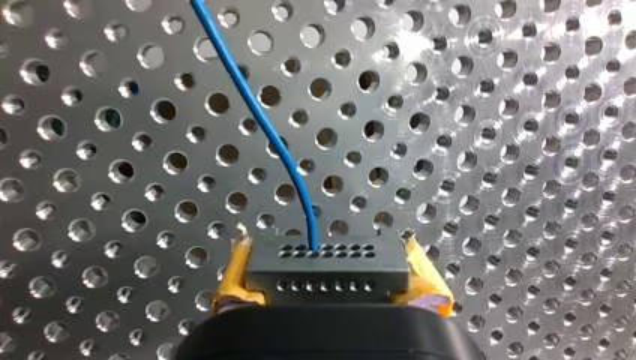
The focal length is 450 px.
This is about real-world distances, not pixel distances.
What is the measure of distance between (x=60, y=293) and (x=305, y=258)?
11.7 cm

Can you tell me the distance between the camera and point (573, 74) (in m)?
0.199

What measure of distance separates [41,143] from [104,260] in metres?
0.050

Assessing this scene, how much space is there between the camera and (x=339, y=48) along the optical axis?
0.177 meters

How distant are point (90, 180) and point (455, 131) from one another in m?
0.148

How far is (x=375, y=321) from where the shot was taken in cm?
8.6

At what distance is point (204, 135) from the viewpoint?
0.179 m

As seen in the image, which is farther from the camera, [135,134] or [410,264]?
[135,134]

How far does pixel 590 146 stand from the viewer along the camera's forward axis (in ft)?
0.681

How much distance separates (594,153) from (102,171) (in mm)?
212

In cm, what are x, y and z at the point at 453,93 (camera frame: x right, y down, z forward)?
(5.6, -4.1, 19.0)

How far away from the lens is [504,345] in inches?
8.87

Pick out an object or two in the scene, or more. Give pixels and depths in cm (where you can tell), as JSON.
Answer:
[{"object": "connector", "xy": [327, 270], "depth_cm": 11.9}, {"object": "blue cable", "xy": [258, 114]}]

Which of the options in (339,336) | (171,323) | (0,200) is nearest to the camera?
(339,336)

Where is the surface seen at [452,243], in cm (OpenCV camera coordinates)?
(6.0, 2.3, 20.6)

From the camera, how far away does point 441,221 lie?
0.664 ft

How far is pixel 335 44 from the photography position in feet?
0.579

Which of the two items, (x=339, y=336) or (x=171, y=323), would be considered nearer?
(x=339, y=336)
